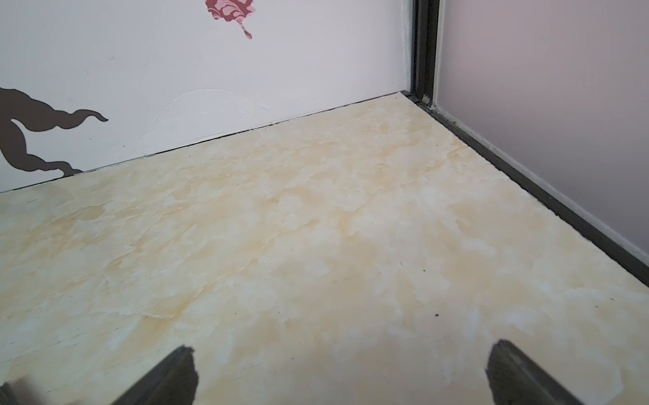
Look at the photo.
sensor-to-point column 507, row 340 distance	0.180 m
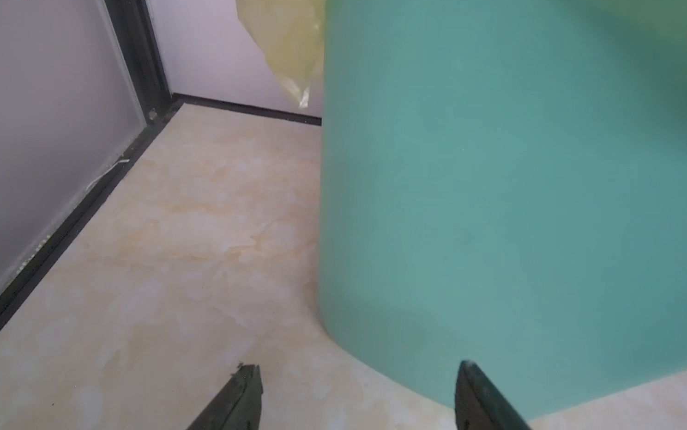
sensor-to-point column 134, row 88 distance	0.407 m
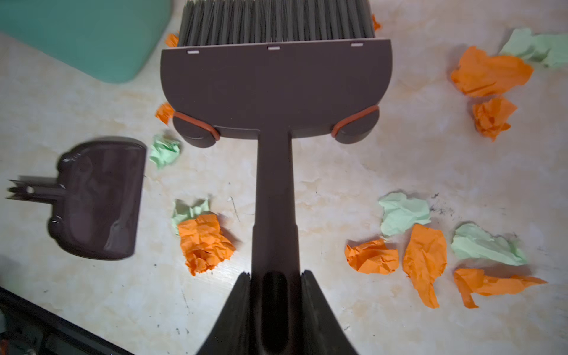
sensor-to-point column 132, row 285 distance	0.296 m
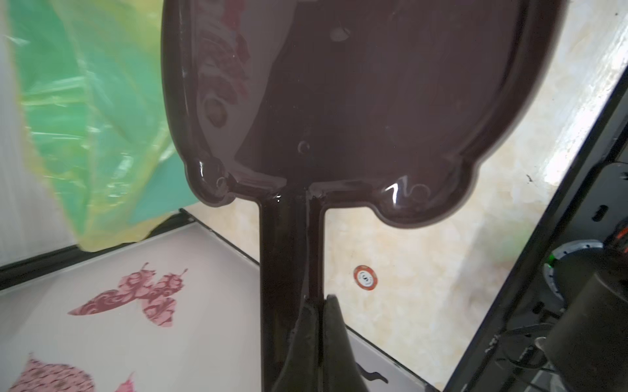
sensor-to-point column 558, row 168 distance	0.221 m
